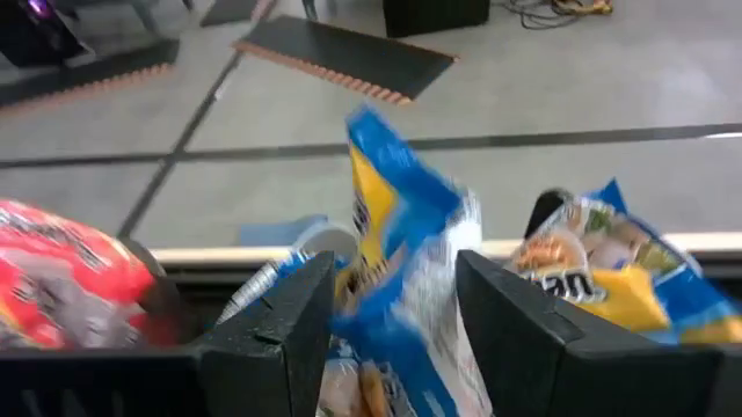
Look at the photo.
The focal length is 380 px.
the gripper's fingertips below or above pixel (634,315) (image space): above
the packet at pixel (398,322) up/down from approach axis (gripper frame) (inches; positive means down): 0.9
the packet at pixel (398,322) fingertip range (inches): 0.9
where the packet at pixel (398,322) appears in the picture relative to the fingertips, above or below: below
